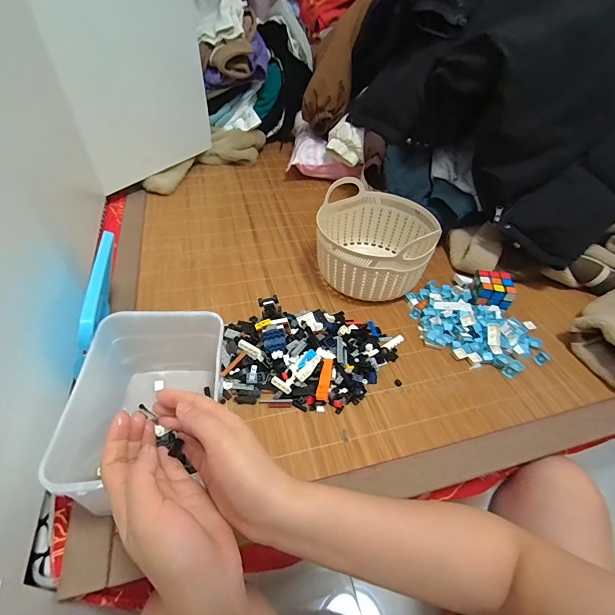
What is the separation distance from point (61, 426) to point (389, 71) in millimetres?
938

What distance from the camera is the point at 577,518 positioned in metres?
0.437

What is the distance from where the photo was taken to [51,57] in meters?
0.646

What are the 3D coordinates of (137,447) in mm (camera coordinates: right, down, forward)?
(-149, 123, 307)

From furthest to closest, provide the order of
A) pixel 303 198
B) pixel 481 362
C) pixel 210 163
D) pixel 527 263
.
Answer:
pixel 210 163 > pixel 303 198 > pixel 527 263 > pixel 481 362

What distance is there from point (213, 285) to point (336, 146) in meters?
0.530

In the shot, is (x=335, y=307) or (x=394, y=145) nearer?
(x=335, y=307)

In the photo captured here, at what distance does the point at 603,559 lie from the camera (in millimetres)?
411

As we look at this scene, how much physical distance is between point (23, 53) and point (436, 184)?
32.11 inches

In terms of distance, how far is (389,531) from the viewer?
0.865 feet

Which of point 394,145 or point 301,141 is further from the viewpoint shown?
point 301,141

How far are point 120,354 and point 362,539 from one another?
389 millimetres

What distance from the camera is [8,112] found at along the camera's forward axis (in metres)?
0.622

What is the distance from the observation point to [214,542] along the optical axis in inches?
9.86

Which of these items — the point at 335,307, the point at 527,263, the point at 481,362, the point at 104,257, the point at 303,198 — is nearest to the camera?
the point at 104,257

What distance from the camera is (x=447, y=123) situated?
697mm

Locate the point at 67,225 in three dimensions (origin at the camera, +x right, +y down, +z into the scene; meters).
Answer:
(-0.507, -0.174, 0.736)

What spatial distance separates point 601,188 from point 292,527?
797mm

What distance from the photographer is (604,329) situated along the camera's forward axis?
1.829 ft

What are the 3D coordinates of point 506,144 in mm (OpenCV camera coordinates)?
(359, -295, 626)

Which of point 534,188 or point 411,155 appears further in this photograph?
point 411,155

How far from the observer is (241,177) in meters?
0.991

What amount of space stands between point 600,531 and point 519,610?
10.39 inches
